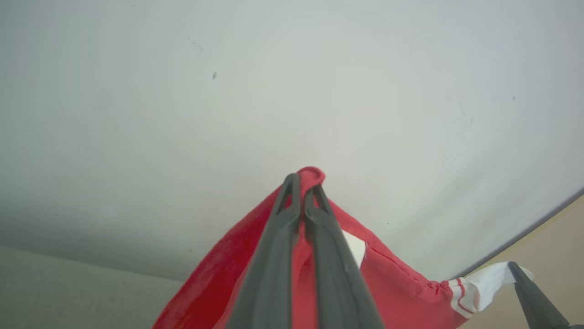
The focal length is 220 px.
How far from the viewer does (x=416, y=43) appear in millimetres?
335

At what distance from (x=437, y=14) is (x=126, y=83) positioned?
1.504 feet

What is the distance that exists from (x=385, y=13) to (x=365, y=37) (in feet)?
0.129

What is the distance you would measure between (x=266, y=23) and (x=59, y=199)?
0.378 metres

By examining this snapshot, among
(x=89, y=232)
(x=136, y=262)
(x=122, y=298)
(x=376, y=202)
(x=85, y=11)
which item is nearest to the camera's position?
(x=85, y=11)

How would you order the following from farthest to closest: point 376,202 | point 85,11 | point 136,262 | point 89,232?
point 376,202, point 136,262, point 89,232, point 85,11

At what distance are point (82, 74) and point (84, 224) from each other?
23.3 centimetres

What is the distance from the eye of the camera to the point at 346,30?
0.966 ft

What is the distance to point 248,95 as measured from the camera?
1.006ft

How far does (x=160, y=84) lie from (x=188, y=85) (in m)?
0.033

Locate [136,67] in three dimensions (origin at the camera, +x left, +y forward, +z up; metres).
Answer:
(0.182, 0.250, 0.124)

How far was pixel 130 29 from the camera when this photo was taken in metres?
0.229

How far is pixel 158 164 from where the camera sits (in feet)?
1.050

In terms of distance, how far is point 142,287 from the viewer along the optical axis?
31.1 centimetres

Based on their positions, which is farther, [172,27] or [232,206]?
[232,206]

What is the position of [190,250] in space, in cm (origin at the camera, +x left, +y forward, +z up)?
(20.1, 43.2, -15.3)

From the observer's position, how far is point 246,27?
0.261 meters

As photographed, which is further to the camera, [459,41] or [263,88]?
[459,41]

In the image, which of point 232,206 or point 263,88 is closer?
point 263,88

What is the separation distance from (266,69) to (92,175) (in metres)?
0.285

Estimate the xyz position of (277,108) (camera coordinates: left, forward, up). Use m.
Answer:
(0.022, 0.329, 0.097)

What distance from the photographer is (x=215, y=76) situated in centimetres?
28.1

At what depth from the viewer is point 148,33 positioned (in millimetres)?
236
